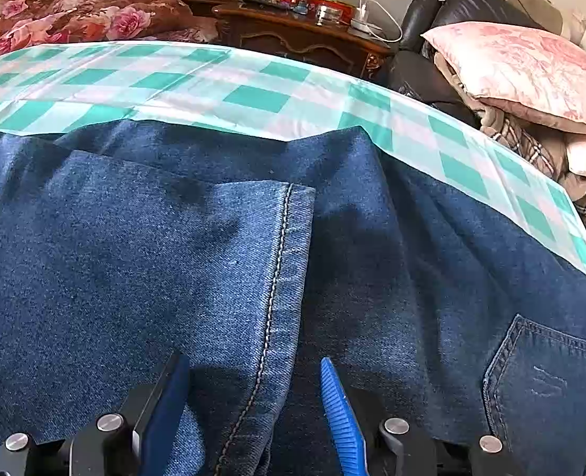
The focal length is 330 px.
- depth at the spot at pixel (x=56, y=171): 0.16 m
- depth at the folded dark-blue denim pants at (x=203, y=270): 0.14 m
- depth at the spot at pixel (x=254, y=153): 0.21 m
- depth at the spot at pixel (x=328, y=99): 0.35 m
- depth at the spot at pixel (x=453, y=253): 0.18 m
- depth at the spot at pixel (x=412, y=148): 0.31 m
